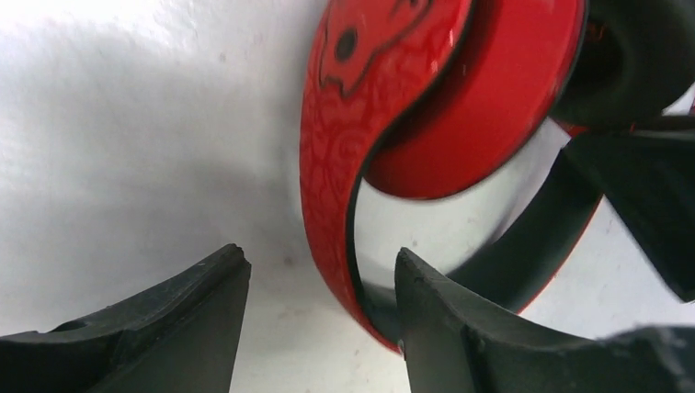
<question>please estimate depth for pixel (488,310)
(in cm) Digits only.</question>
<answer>8.7</answer>
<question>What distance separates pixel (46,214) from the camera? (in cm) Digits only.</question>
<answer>12.1</answer>
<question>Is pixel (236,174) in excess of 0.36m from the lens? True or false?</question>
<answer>False</answer>
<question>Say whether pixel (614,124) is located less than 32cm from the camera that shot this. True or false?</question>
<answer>True</answer>
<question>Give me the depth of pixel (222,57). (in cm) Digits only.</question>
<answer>13.5</answer>
